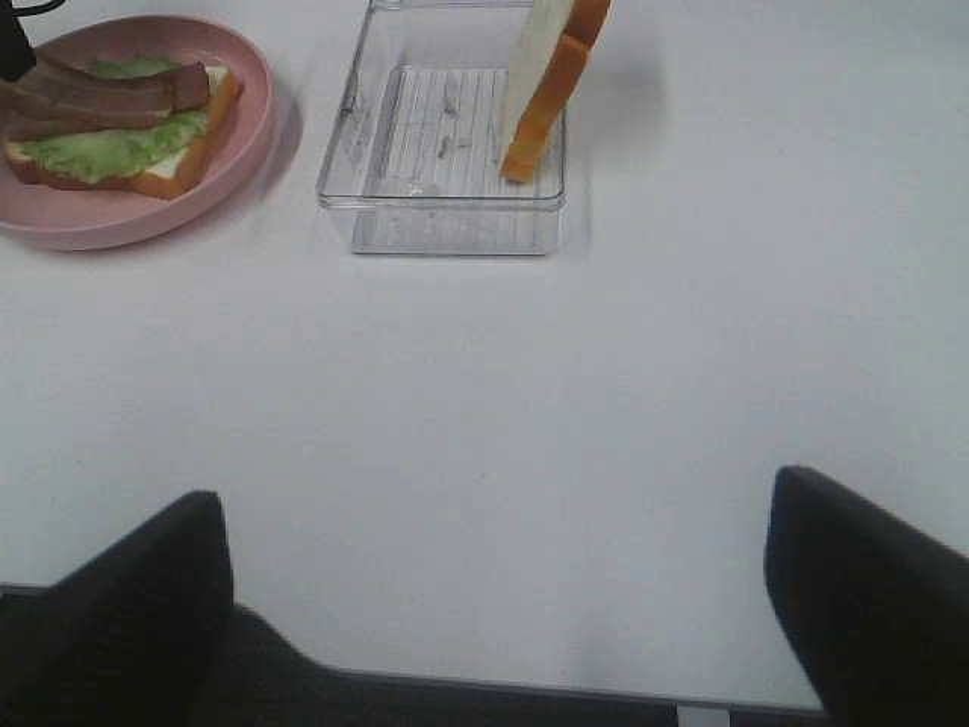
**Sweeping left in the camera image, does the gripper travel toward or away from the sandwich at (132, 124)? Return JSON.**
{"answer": "toward"}

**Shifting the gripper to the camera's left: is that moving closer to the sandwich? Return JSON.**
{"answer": "yes"}

